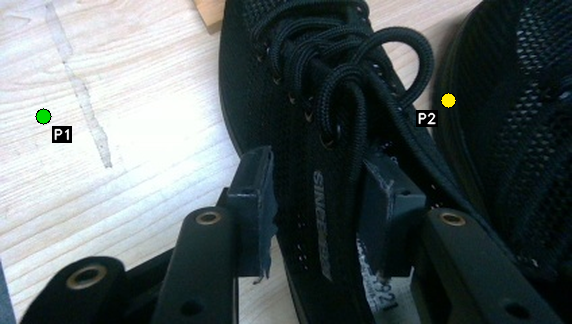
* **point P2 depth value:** 7.2 inches
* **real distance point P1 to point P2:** 10.9 inches
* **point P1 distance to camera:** 8.2 inches
